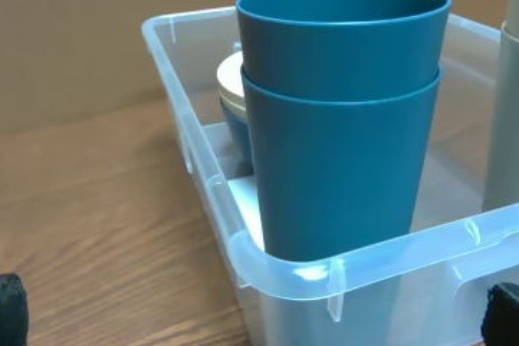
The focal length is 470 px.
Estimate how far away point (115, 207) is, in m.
0.420
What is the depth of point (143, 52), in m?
0.591
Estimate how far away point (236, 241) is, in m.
0.174
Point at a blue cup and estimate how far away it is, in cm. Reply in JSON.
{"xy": [341, 36], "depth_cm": 16.2}
